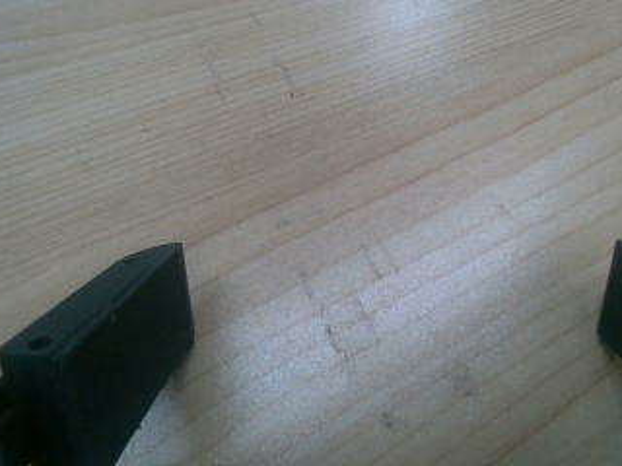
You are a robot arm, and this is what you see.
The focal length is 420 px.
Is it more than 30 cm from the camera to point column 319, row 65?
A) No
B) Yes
A

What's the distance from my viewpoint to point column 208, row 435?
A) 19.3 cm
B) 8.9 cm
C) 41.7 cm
B

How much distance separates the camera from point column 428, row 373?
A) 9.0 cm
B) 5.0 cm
A

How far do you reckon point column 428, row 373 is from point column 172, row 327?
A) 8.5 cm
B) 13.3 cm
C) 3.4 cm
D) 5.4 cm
D

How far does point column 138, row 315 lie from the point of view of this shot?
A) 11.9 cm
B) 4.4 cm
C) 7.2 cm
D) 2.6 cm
C

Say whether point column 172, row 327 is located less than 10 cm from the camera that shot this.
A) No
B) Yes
B

